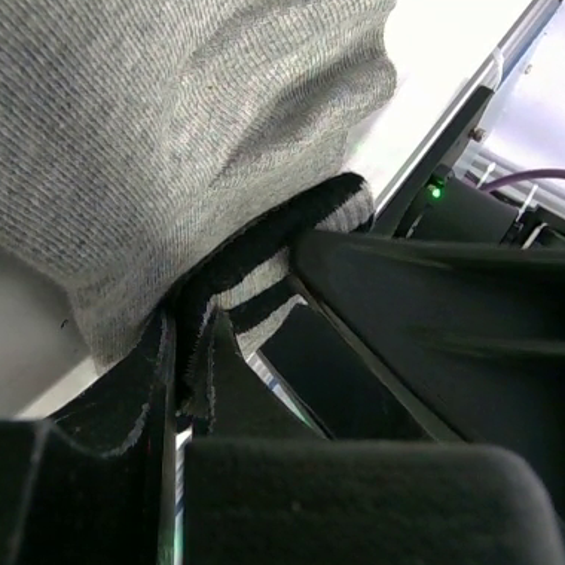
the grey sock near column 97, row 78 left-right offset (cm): 1.1 left
